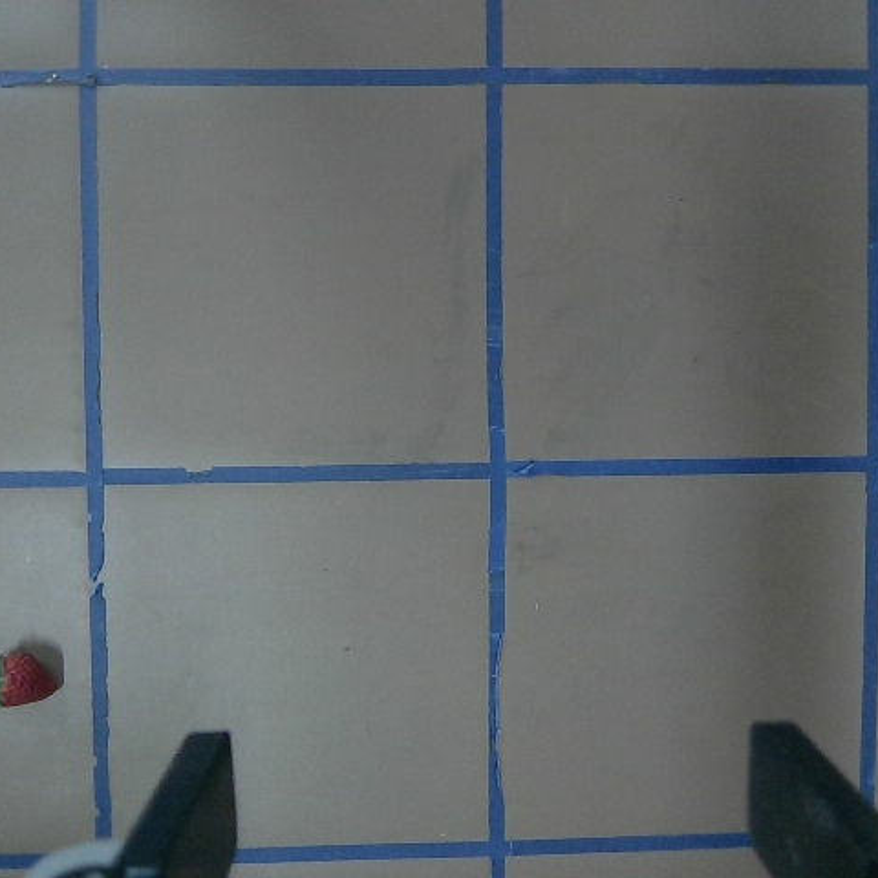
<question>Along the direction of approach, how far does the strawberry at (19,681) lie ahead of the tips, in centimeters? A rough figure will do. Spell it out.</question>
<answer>Thirty-two centimetres.</answer>
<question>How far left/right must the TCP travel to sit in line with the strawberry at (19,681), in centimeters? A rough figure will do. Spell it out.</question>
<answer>Left: twenty-five centimetres.</answer>
